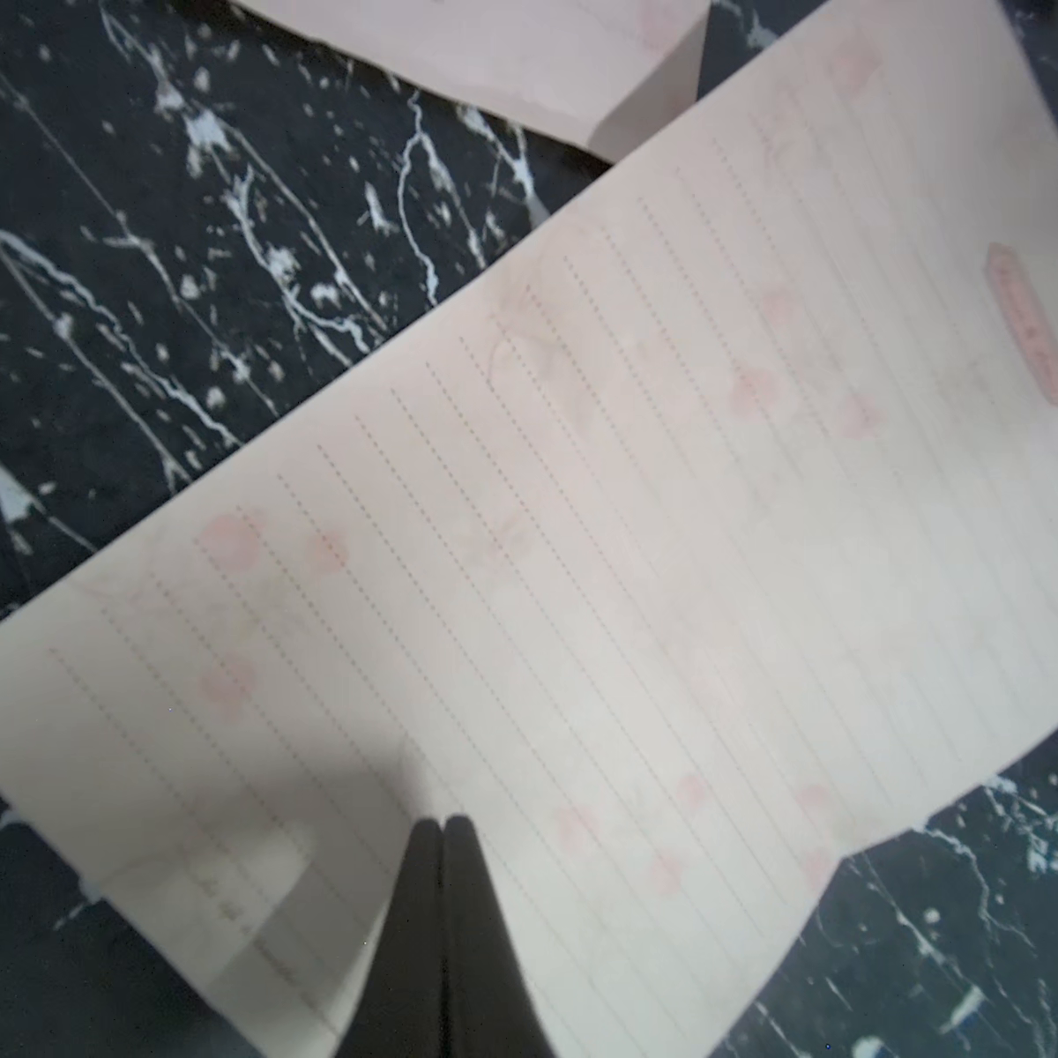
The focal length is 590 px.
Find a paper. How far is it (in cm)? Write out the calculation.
Position in the image: (733, 526)
Edge pixels: (427, 315), (836, 860)
Size in the image = √((836 - 427)² + (860 - 315)²) = 681 px
True size ≈ 13.7 cm
Depth = focal length × true size / size in the image = 590 × 13.7 / 681 = 11.9 cm
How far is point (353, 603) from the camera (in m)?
0.100
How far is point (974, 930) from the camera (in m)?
0.140
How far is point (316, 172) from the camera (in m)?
0.101
